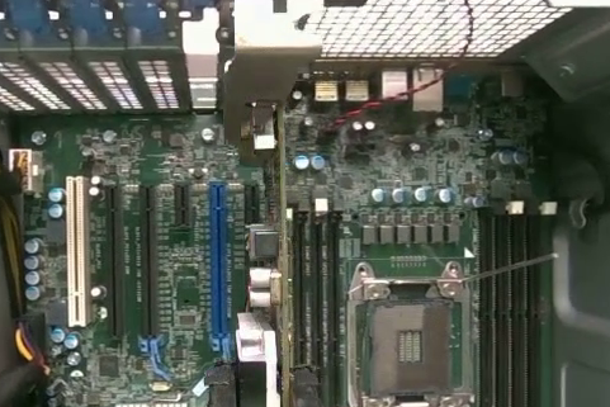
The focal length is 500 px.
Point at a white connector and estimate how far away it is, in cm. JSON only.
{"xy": [75, 184], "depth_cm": 28.4}
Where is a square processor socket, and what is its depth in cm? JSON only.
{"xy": [410, 355], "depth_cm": 30.3}
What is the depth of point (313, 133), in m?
0.301
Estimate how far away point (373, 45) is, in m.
0.250
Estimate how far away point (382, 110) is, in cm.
30.0
